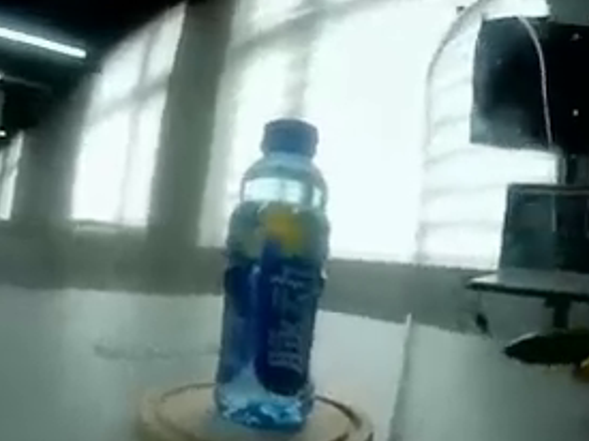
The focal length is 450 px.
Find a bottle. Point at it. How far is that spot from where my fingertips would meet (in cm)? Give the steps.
Where the fingertips would meet: pixel (308, 440), depth ≈ 12.4 cm
Bottle: pixel (279, 230), depth ≈ 28.6 cm
Forward = object depth - fingertip depth = 28.6 - 12.4 = 16.2 cm
Right of the fingertips ≈ -2.2 cm
Down from the fingertips ≈ -7.3 cm
Total distance = sqrt(forward^2 + right^2 + down^2) = sqrt(16.2^2 + (-2.2)^2 + (-7.3)^2) = 17.9 cm
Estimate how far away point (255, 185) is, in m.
0.293
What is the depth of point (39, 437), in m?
0.249
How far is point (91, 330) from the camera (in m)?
0.640
